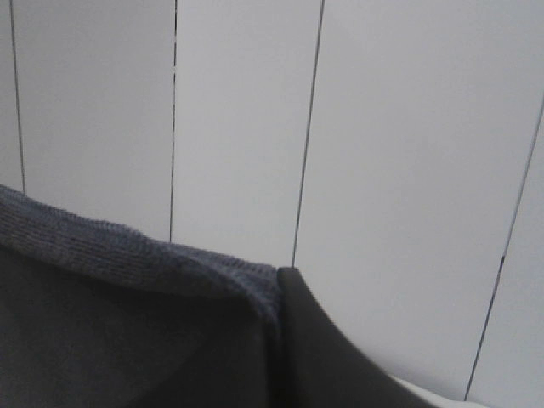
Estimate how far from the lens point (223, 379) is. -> It's about 67 mm away.
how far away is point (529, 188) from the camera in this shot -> Its depth is about 501 mm.
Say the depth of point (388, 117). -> Point (388, 117) sits about 531 mm away.
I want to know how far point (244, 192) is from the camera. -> 630 mm.
